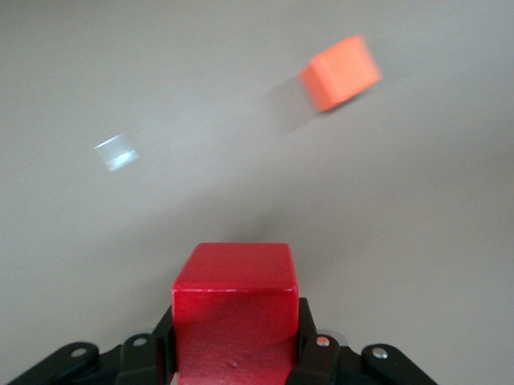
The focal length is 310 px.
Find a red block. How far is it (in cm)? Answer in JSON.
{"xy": [234, 292], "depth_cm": 11.9}
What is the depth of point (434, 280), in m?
0.386
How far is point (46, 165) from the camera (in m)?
0.308
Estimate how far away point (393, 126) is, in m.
0.364
